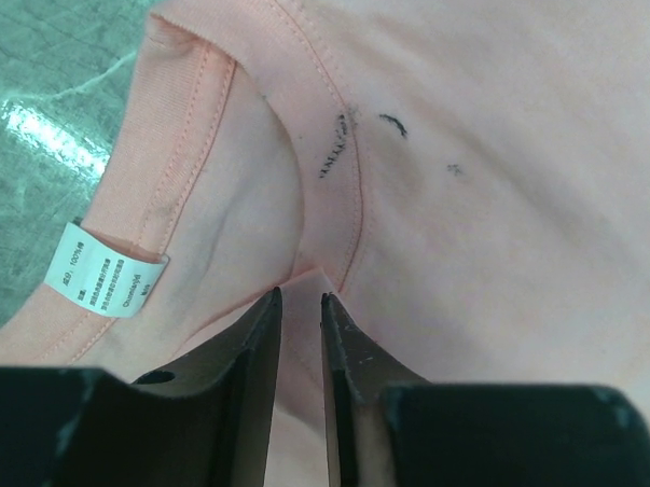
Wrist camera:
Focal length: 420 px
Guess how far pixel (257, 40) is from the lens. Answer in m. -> 0.121 m.
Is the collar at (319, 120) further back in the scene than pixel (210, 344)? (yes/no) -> Yes.
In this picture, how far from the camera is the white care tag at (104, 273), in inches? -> 5.5 in.
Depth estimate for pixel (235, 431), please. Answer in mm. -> 66 mm.
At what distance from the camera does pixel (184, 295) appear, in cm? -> 15.6 cm.
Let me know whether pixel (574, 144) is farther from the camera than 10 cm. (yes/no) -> Yes.
